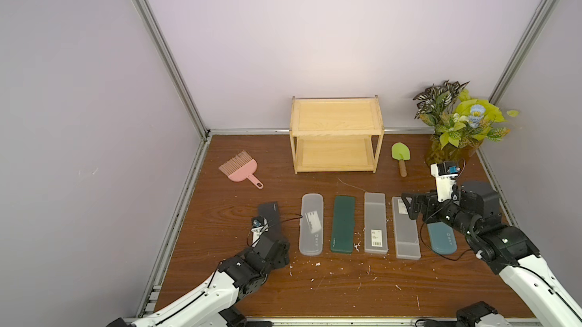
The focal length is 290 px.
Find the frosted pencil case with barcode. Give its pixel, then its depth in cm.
(375, 203), 98.8 cm
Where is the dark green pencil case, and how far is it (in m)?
(342, 237), 0.904 m
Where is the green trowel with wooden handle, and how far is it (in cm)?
(400, 152), 115.7 cm
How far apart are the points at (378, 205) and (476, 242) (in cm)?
46.2
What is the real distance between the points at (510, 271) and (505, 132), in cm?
54.8
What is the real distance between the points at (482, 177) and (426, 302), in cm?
54.3
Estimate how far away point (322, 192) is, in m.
1.039
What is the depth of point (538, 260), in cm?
48.9
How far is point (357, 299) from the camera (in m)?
0.811
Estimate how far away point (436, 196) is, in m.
0.659
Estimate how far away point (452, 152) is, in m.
1.069
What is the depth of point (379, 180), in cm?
107.5
